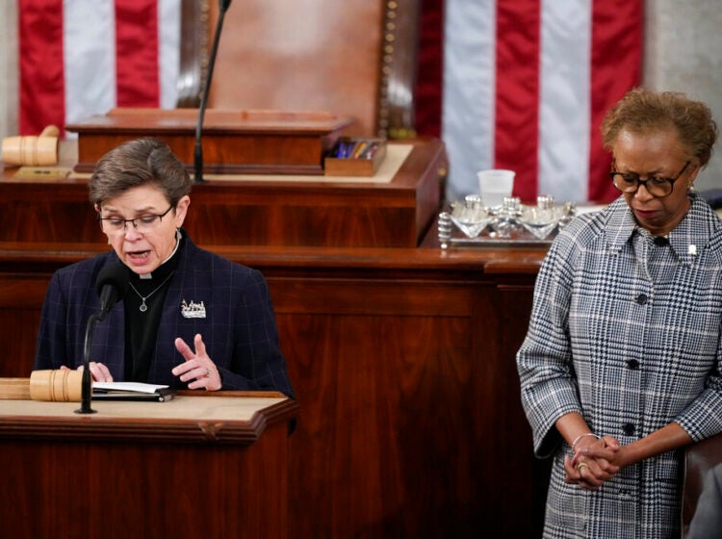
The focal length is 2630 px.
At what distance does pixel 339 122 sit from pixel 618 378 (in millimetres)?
3352

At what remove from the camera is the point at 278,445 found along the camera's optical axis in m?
5.26

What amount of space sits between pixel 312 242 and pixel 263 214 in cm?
17

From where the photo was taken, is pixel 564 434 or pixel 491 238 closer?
pixel 564 434

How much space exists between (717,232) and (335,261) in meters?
1.89

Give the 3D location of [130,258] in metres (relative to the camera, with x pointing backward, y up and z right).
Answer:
(-5.95, 0.03, -0.52)

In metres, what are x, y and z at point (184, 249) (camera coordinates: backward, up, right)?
(-6.12, 0.05, -0.41)

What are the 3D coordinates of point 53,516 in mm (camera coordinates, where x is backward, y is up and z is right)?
(-5098, -479, -596)

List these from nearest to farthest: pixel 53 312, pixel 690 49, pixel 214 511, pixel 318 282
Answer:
pixel 214 511 < pixel 53 312 < pixel 318 282 < pixel 690 49

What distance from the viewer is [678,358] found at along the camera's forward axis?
5.68m

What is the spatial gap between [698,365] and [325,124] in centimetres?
303

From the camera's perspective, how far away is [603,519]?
5777mm

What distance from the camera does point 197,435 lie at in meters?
4.95

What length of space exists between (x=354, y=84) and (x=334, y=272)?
3.55m

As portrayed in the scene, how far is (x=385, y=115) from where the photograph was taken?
11.0 metres

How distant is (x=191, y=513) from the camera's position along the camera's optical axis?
5.05 metres

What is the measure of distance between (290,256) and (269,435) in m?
2.42

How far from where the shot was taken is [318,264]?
7496mm

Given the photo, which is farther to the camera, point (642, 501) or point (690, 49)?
point (690, 49)

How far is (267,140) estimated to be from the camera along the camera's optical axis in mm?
8430

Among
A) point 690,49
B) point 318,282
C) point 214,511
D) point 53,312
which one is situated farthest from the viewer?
point 690,49

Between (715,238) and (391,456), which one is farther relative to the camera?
(391,456)

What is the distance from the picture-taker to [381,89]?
11047 mm
